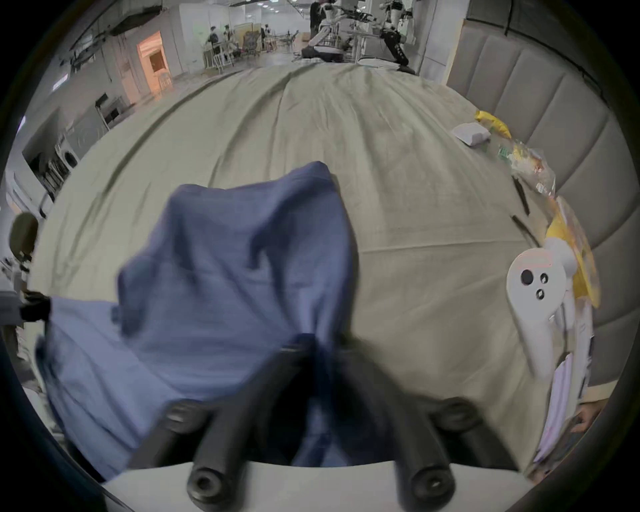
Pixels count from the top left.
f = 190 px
Compared with point (408, 289), point (345, 148) is farther from the lens by 0.056 metres.
Compared with point (248, 288), point (368, 173) is farther from the lens by 0.043 metres.
Compared with point (424, 285), point (380, 210) is farther from the lens by 0.024 metres.
Point (427, 349) appears at a camera distance of 0.099 metres.
The segment joining point (368, 173) and point (380, 210) has a length of 0.043 metres.
